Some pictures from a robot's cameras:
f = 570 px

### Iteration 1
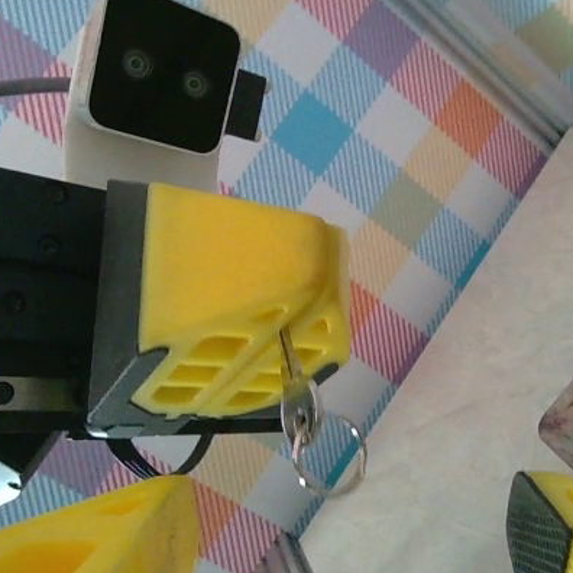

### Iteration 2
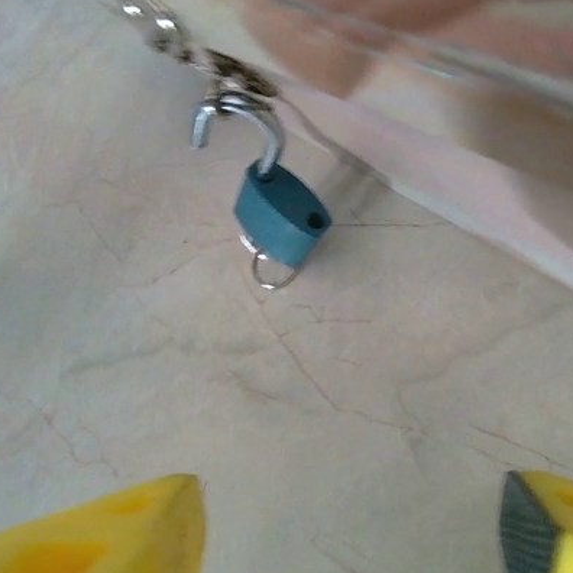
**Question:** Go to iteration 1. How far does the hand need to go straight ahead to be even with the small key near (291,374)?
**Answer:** 3.7 cm

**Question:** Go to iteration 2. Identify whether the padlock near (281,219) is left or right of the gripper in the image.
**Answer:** left

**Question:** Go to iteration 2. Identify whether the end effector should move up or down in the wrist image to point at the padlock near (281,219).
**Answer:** up

